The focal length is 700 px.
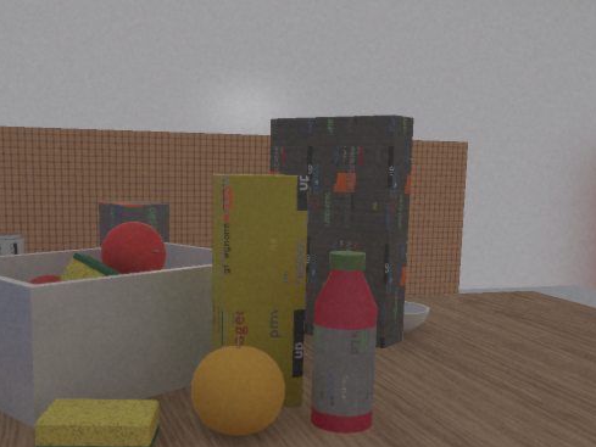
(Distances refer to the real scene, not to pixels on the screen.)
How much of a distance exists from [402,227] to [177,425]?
416mm

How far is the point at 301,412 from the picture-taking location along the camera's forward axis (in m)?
0.628

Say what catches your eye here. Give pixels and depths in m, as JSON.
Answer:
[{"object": "sponge", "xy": [98, 428], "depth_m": 0.514}, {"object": "box", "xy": [352, 202], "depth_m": 0.881}, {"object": "bottle", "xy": [344, 347], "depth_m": 0.574}]

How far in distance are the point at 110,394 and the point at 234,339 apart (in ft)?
0.409

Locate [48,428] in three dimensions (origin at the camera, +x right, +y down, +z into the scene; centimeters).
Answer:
(-18.8, 15.4, 51.2)

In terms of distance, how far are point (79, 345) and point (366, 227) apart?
1.320ft

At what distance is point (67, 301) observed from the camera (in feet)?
1.913

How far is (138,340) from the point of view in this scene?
642mm

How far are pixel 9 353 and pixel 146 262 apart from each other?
0.690 ft

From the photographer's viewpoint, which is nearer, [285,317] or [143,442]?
[143,442]

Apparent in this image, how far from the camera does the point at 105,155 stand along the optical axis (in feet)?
4.305

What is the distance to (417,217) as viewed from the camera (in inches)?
60.64

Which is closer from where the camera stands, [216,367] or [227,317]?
[216,367]

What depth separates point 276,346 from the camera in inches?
24.90

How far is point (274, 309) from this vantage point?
62.9 cm

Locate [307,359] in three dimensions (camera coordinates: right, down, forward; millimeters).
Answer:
(11, 158, 805)

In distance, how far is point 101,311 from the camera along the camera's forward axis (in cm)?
60.9
